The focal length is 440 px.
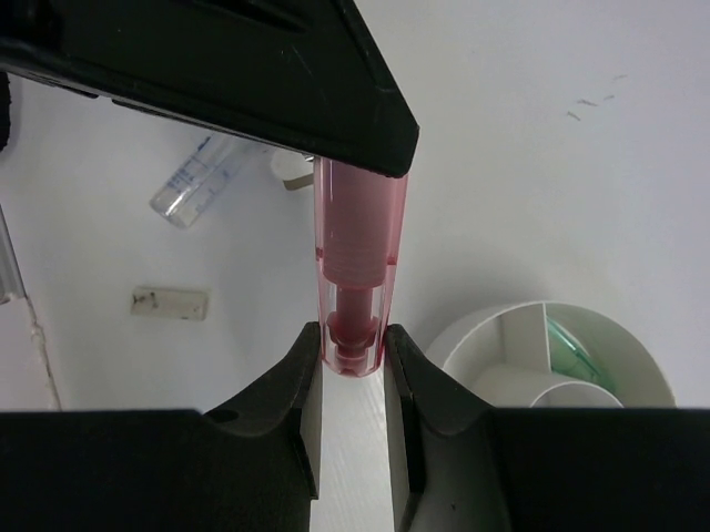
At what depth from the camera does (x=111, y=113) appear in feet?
1.15

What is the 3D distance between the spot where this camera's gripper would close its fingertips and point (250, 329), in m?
0.21

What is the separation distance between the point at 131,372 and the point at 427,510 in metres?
0.32

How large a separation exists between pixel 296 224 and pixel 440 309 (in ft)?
0.43

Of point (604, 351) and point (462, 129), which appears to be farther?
point (462, 129)

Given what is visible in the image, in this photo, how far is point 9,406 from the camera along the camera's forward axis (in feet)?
1.04

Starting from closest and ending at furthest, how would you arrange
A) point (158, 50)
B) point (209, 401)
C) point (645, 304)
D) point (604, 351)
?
1. point (158, 50)
2. point (604, 351)
3. point (209, 401)
4. point (645, 304)

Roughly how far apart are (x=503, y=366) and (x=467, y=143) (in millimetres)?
182

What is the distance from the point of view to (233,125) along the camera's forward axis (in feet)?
0.28

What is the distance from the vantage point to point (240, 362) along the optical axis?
13.09 inches

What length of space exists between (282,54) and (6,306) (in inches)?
13.96

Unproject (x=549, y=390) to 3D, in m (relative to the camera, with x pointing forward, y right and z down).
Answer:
(0.224, 0.096, 0.062)

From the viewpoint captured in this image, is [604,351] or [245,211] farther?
[245,211]

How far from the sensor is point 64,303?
331 millimetres

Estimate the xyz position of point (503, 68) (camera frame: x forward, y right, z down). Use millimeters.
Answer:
(370, 120, -174)

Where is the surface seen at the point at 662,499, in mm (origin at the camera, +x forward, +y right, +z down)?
(30, 21, 16)

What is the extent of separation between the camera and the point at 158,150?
1.139 feet

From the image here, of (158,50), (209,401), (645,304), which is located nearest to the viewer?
(158,50)

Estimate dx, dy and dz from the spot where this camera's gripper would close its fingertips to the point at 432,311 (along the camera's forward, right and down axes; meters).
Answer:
(0.195, 0.057, 0.010)

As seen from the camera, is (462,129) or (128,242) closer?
(128,242)

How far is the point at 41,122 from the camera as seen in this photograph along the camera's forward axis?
13.59 inches

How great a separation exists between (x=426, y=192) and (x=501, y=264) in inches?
3.31

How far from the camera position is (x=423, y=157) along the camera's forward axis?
1.173ft

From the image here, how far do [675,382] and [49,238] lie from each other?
50.9 centimetres

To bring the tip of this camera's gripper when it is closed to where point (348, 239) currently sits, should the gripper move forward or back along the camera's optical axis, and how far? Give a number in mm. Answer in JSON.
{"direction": "back", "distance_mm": 23}

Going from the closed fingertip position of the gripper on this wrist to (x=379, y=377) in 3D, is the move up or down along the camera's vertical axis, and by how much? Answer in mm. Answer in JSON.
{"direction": "down", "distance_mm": 60}

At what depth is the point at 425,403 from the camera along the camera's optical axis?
80mm
